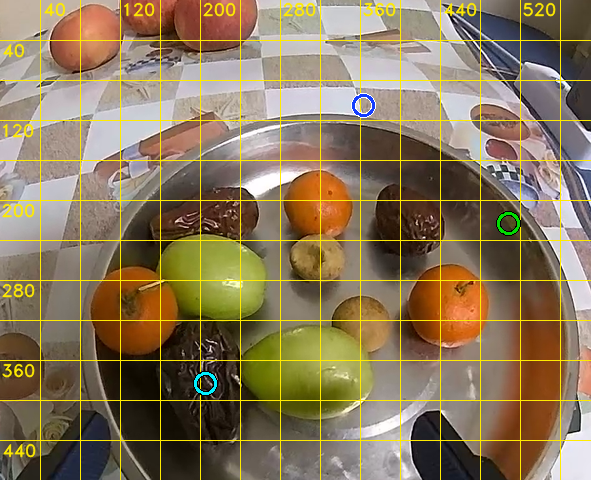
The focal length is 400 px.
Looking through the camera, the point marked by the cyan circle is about 146 millimeters away.
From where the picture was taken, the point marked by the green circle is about 200 millimeters away.
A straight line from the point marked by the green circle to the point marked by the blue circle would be 133 millimeters long.
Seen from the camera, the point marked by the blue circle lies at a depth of 276 millimeters.
